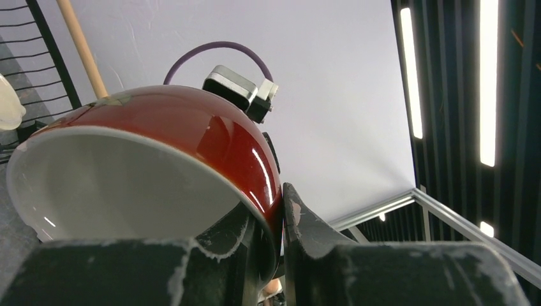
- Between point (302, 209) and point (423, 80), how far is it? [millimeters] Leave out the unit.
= 3020
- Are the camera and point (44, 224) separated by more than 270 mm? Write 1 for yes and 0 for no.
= 0
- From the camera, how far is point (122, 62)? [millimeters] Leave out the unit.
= 674
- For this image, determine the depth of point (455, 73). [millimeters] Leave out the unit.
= 2291
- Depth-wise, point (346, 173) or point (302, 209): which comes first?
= point (302, 209)
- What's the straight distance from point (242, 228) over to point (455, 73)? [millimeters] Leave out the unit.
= 2773
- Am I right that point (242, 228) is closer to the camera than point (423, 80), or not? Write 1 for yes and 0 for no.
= 1
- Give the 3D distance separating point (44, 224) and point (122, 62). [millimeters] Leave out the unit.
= 666
